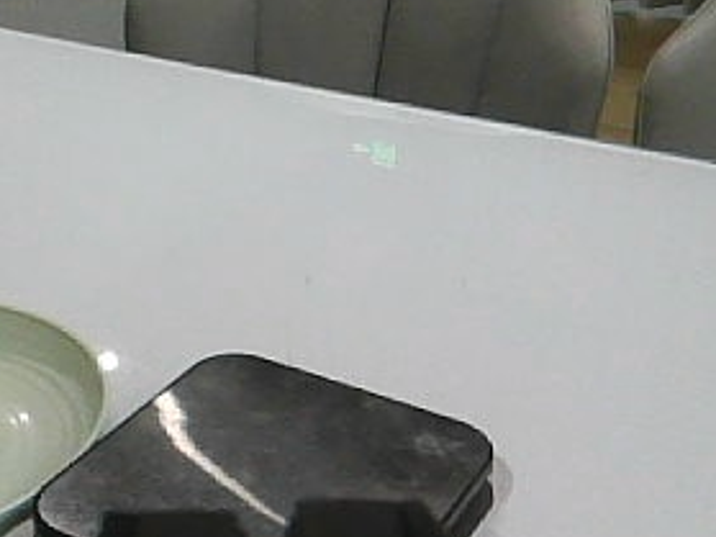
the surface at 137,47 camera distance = 1.241m.
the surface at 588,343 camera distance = 0.651m.
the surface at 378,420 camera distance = 0.508m.
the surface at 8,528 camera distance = 0.462m.
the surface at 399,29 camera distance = 1.263m.
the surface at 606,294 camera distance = 0.703m.
